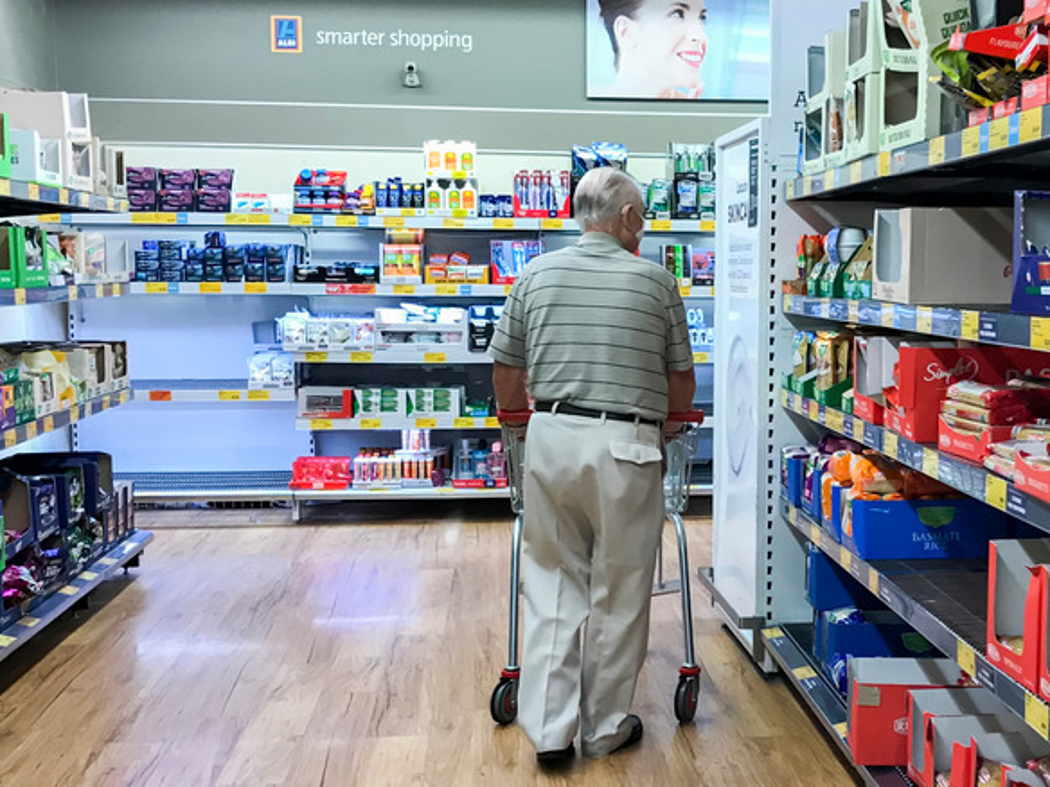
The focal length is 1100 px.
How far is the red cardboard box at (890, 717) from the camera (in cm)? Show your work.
Edges: (848, 680), (967, 680)
True size ~ 31.1 cm
Apparent size = 967 - 848 = 119 px
Depth = focal length * true size / apparent size = 1100 * 31.1 / 119 = 287.5 cm
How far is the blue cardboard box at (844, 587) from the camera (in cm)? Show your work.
Edges: (808, 544), (882, 608)
True size ~ 31.0 cm
Apparent size = sqrt((882 - 808)**2 + (608 - 544)**2) = 98 px
Depth = focal length * true size / apparent size = 1100 * 31.0 / 98 = 348.0 cm
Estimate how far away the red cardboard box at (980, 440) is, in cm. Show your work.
Edges: (938, 425), (1012, 435)
True size ~ 16.4 cm
Apparent size = sqrt((1012 - 938)**2 + (435 - 425)**2) = 75 px
Depth = focal length * true size / apparent size = 1100 * 16.4 / 75 = 240.5 cm
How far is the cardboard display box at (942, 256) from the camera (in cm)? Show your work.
Edges: (872, 256), (1012, 256)
True size ~ 35.9 cm
Apparent size = 1012 - 872 = 140 px
Depth = focal length * true size / apparent size = 1100 * 35.9 / 140 = 282.1 cm
